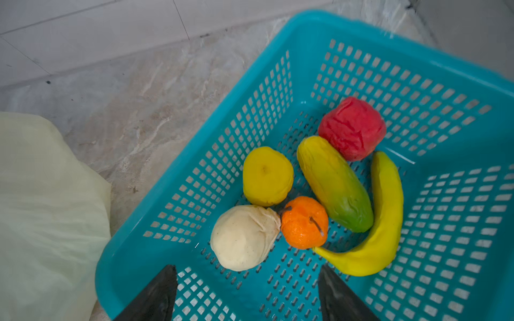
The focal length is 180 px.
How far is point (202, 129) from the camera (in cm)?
18.3
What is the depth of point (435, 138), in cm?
21.0
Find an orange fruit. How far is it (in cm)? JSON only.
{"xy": [304, 229], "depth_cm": 19.8}
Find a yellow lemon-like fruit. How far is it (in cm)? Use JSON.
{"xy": [266, 167], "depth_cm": 20.9}
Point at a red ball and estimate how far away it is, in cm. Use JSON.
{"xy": [352, 127], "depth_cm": 20.6}
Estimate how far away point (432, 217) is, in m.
0.191
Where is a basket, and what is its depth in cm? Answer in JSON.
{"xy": [443, 103], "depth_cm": 18.5}
